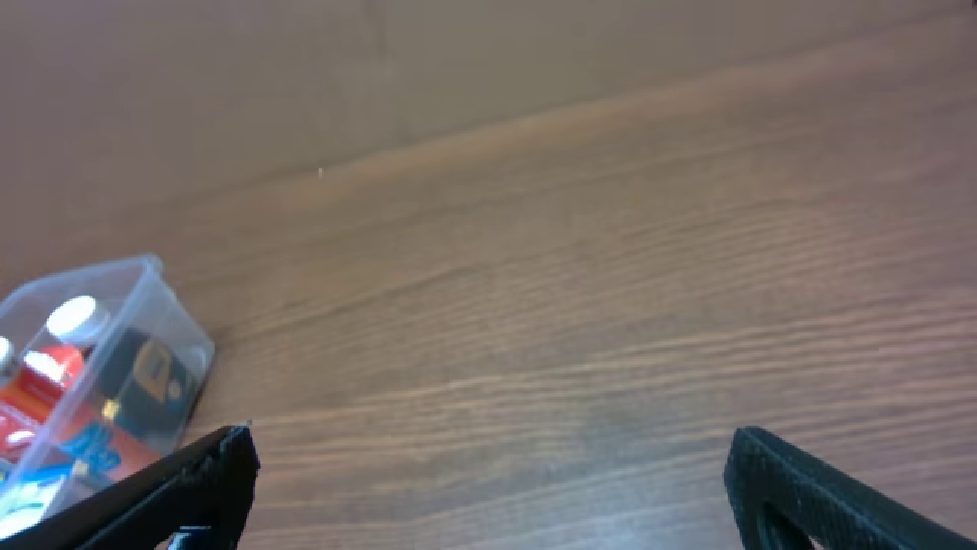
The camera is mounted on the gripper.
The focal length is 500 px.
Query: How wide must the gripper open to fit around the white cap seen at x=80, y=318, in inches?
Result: 1.3 inches
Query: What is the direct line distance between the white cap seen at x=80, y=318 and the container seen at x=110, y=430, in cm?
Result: 7.7 centimeters
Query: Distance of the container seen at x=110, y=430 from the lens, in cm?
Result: 32.5 centimeters
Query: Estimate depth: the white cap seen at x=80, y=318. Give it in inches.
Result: 12.8 inches
